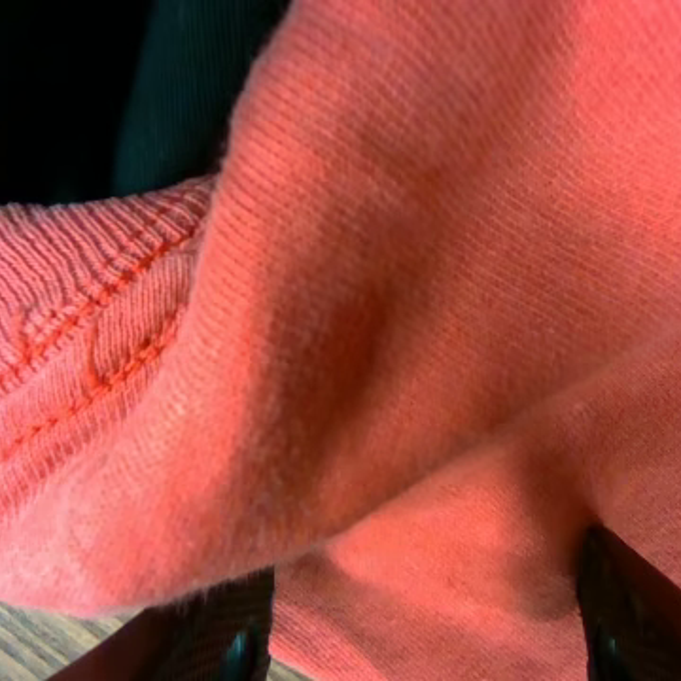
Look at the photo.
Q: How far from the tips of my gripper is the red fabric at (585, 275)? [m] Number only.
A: 0.051
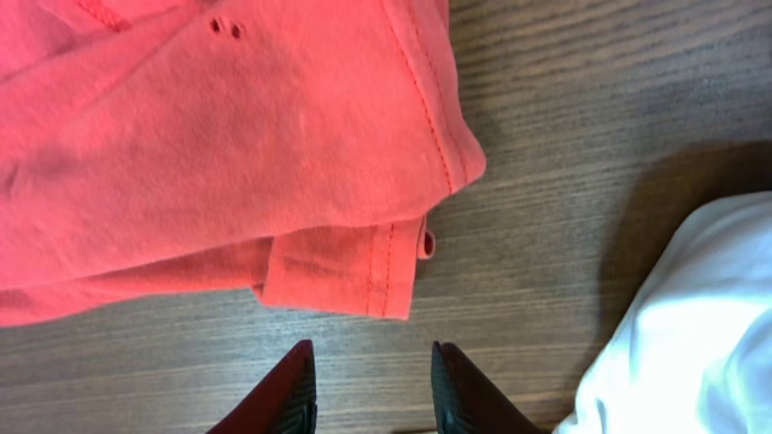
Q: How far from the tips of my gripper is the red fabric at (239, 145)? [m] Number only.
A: 0.077
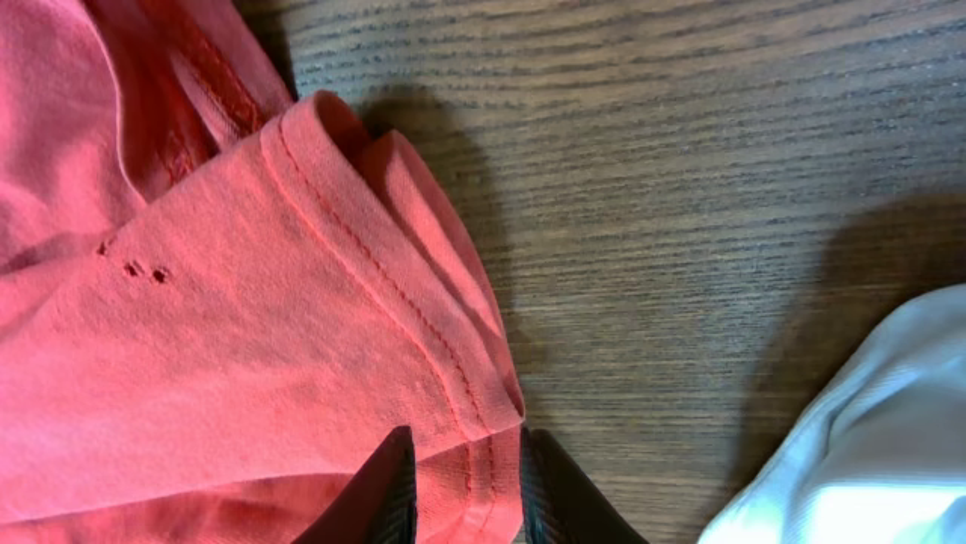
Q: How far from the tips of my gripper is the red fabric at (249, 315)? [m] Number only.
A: 0.057
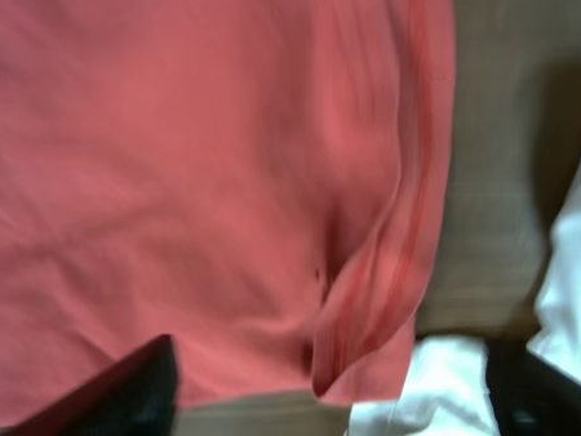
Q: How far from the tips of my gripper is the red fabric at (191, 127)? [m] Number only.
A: 0.094
